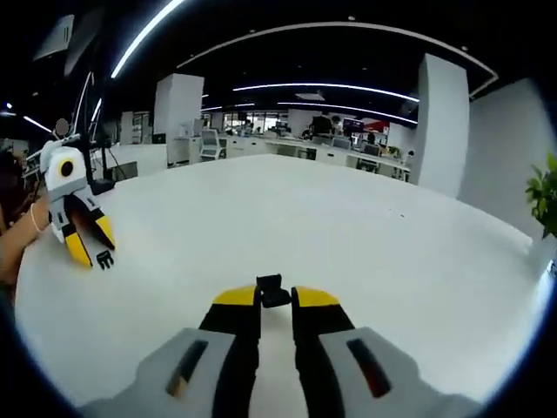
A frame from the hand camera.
Prompt: At what distance from the camera does pixel (336, 81) appear? Use a full sentence.
Response: Seen from the camera, pixel (336, 81) lies at a depth of 354 cm.

Prompt: Need to know the nearer one: pixel (126, 189) or the broad white tabletop at (392, 244). Use a full sentence.
Response: Of pixel (126, 189) and the broad white tabletop at (392, 244), the shallower in depth is the broad white tabletop at (392, 244).

Prompt: What is the depth value of pixel (185, 126)? Use a full sentence.
Response: The z-distance from the camera to pixel (185, 126) is 367 cm.

Prompt: So how far away from us is pixel (205, 151) in this picture? Use a full sentence.
Response: In camera coordinates, pixel (205, 151) has a depth of 308 cm.

Prompt: How long would a straight line from pixel (205, 151) to the broad white tabletop at (392, 244) be? Use a full sentence.
Response: The distance of pixel (205, 151) from the broad white tabletop at (392, 244) is about 340 cm.

Prompt: Need to know the nearer one: pixel (134, 158) or pixel (402, 131). Use a full sentence.
Response: The nearer to the camera, of pixel (134, 158) and pixel (402, 131), is pixel (134, 158).

Prompt: Has pixel (191, 159) got more than 200 cm of space between it and the camera?
Response: Yes

